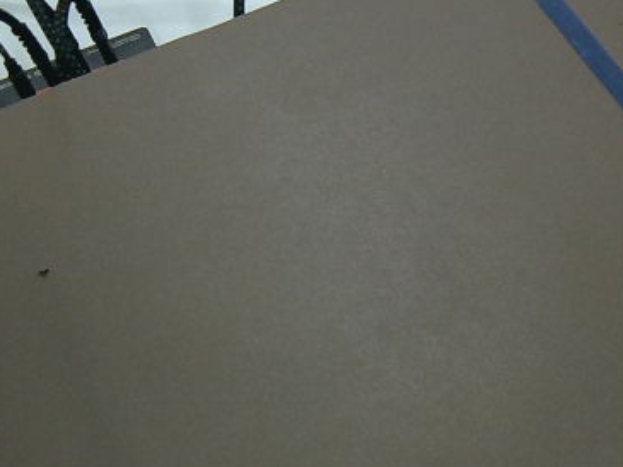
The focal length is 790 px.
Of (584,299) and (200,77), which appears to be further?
(200,77)

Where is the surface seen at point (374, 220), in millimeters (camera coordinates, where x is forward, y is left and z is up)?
(273, -22, 4)

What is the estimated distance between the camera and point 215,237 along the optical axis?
0.907 ft

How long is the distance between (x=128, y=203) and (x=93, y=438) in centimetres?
8.6

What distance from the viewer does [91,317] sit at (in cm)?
26.6

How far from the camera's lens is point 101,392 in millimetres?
251

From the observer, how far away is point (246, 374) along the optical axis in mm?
248

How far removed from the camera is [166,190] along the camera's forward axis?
28.9 cm

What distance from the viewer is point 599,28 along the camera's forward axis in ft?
1.01

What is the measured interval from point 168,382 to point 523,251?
123 mm

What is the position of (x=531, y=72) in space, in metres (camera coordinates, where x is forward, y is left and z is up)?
(0.299, -0.084, 0.062)

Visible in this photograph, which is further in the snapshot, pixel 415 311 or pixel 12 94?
pixel 12 94

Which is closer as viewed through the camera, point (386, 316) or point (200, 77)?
point (386, 316)

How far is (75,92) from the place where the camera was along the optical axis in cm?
31.8

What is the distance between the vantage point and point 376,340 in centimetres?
24.9

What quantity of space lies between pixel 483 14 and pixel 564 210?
9.7cm

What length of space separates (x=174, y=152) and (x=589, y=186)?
0.15m

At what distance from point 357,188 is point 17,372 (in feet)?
0.42

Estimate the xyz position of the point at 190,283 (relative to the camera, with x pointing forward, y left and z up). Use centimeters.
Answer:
(26.8, 4.0, -1.7)

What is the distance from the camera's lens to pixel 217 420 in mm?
242

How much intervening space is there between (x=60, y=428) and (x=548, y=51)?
0.724 feet

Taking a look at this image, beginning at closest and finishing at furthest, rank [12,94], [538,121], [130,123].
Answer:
[538,121], [130,123], [12,94]

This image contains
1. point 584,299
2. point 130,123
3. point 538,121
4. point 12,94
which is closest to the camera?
point 584,299
